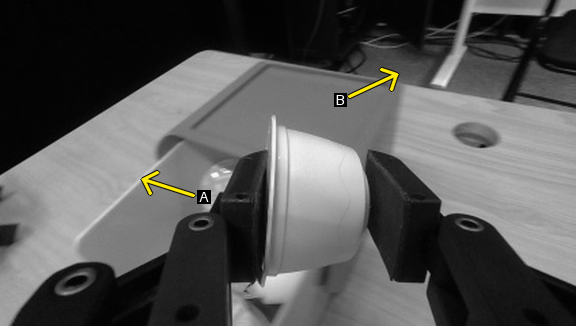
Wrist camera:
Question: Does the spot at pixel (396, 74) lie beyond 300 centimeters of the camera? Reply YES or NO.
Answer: NO

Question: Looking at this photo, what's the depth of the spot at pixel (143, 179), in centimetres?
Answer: 20.9

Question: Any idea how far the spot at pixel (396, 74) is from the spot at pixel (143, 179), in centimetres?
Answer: 157.7

